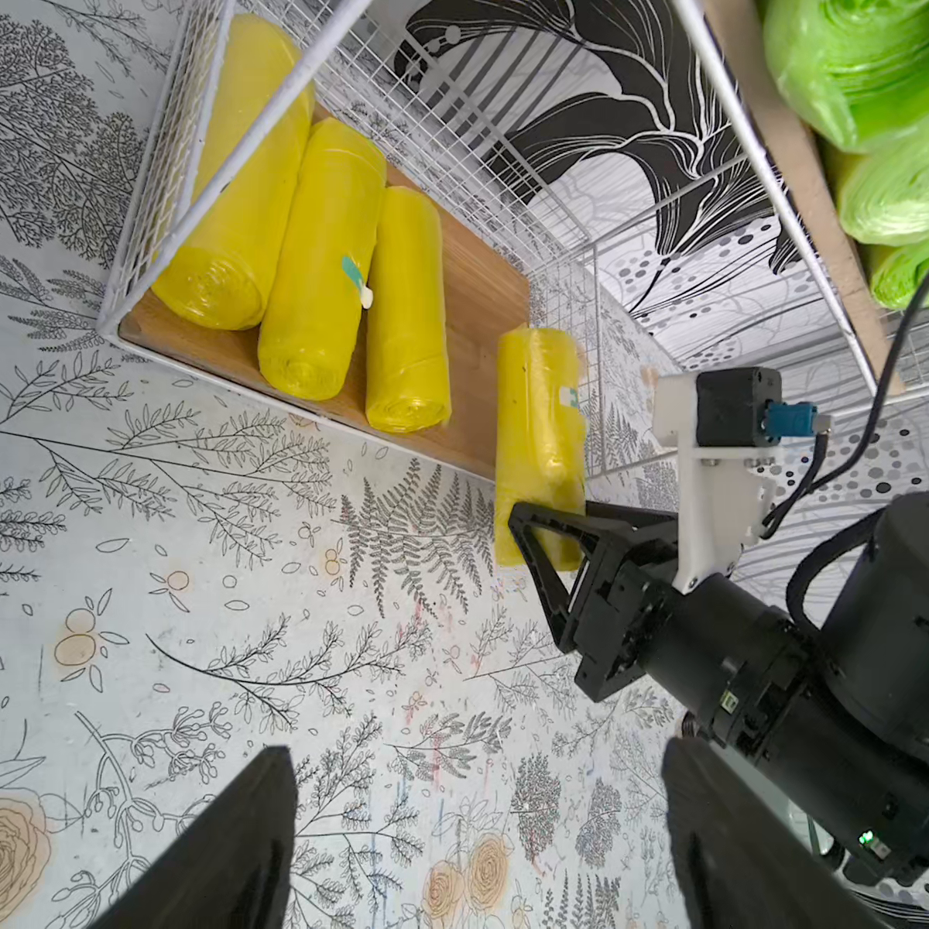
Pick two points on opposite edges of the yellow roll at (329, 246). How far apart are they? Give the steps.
True span ≈ 14.3 cm
Opposite edges: (294, 395), (357, 132)
Span in pixels = √((357 - 294)² + (395 - 132)²) = 270 px
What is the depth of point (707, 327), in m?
0.771
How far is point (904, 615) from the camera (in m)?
0.149
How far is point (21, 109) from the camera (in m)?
0.219
